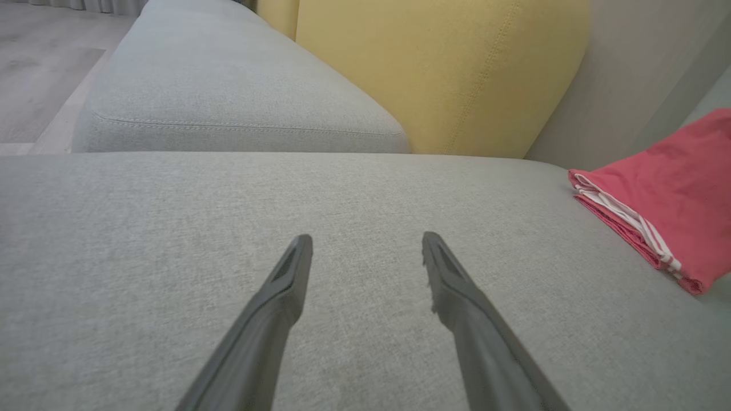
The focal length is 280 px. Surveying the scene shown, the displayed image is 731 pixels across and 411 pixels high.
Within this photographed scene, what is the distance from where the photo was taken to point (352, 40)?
0.83 m

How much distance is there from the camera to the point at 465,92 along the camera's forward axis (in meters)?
0.53

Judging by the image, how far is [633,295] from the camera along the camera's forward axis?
0.23 m

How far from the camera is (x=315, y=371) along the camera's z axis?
11.9cm

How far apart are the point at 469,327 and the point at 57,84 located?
1724 millimetres

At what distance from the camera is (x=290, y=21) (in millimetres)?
1292

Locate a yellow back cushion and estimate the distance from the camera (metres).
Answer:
(439, 73), 0.561 metres

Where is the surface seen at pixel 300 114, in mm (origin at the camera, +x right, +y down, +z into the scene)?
(-109, -173, 465)

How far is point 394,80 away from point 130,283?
2.249 ft

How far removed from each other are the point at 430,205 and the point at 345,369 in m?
0.17

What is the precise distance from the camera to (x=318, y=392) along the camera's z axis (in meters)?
0.11

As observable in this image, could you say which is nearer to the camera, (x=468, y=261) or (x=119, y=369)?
(x=119, y=369)

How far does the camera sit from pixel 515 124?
592 mm

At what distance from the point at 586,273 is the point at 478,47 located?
1.437ft

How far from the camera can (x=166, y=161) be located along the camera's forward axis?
0.748 ft

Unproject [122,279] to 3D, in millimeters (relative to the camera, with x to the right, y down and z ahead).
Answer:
(-117, 30, 130)

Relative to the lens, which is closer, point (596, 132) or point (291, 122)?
point (291, 122)

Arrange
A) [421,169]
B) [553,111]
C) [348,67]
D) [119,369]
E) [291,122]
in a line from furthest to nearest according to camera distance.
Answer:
[348,67] → [553,111] → [291,122] → [421,169] → [119,369]
